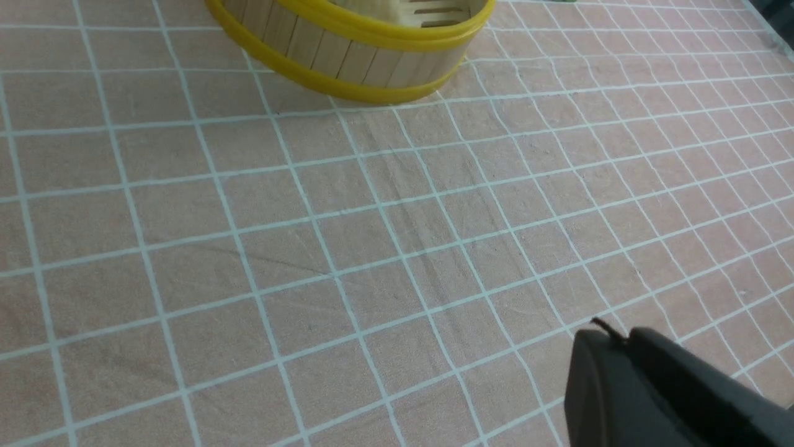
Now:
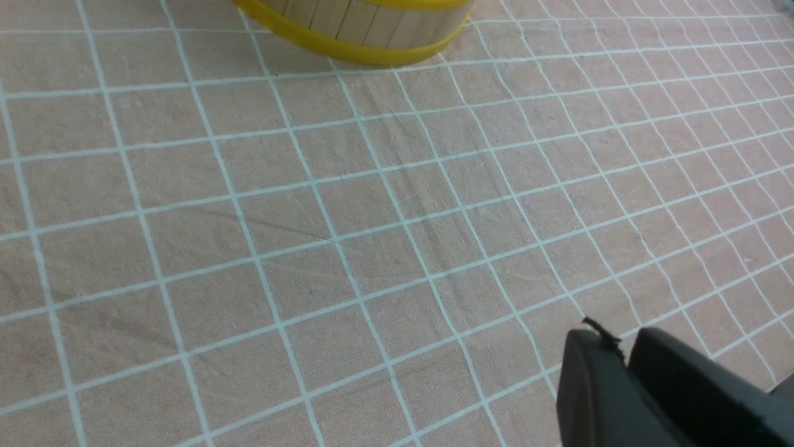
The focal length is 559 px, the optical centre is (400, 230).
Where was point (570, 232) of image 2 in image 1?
[566, 266]
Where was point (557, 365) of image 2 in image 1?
[556, 399]
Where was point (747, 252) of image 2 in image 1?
[742, 285]
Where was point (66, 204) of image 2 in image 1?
[70, 241]
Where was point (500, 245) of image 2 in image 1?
[497, 279]
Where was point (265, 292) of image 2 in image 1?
[265, 327]
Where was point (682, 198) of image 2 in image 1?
[676, 231]
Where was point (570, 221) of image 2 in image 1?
[567, 255]
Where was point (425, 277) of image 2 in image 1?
[424, 311]
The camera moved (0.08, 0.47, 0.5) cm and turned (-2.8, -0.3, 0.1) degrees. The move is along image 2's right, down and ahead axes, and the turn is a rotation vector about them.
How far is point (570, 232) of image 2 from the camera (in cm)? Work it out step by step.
Match in image 1: (566, 266)
Lens distortion: small
Corrected for the turn = (566, 266) rotated by (2.8, 0.3, -0.1) degrees = (569, 238)
Shift in y = 238 - 232 = 6 px, too small to triangulate
Depth ≈ 42.2 cm
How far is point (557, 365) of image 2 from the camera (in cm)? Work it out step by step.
Match in image 1: (556, 399)
Lens distortion: small
Corrected for the turn = (556, 399) rotated by (2.8, 0.3, -0.1) degrees = (557, 370)
Shift in y = 370 - 365 = 5 px, too small to triangulate
Depth ≈ 35.6 cm
